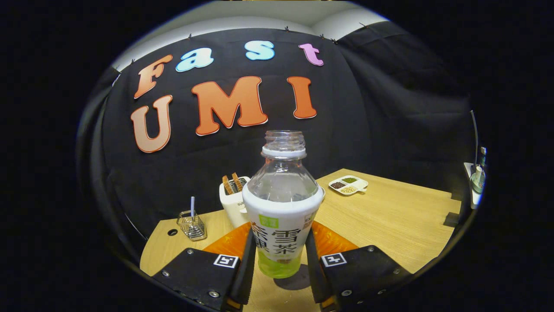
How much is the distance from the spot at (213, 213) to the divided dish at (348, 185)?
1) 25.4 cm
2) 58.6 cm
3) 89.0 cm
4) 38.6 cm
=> 2)
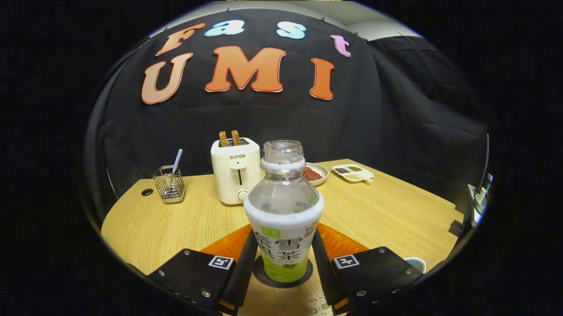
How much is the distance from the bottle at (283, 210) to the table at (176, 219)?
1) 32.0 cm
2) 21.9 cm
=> 1)
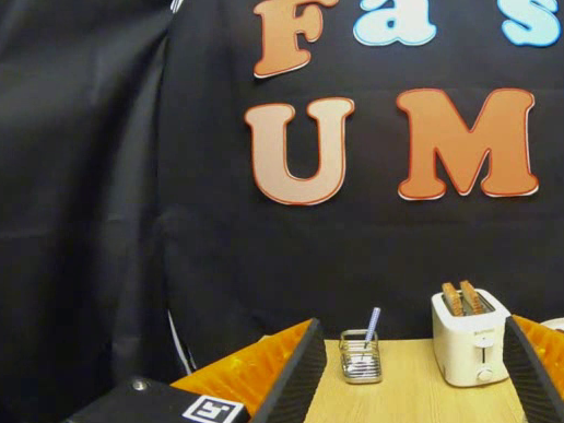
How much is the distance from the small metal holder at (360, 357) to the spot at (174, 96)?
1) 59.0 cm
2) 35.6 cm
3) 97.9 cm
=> 3)
